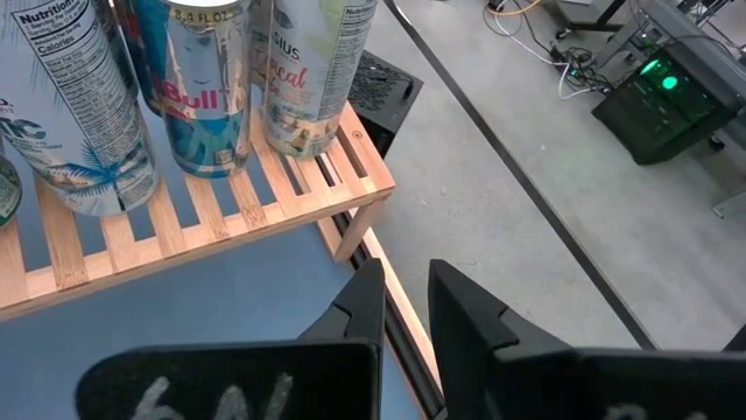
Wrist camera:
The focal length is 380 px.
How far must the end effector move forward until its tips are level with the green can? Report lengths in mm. 102 millimetres
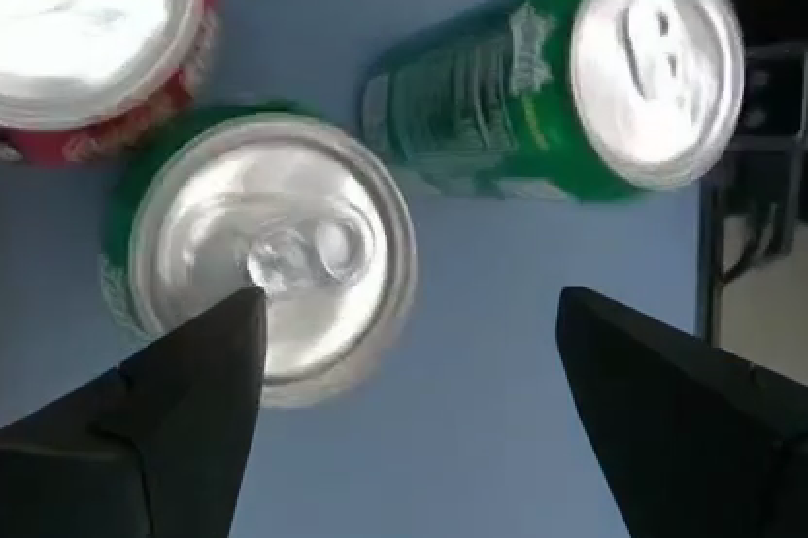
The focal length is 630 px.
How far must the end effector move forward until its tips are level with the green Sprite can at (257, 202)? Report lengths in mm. 12 millimetres
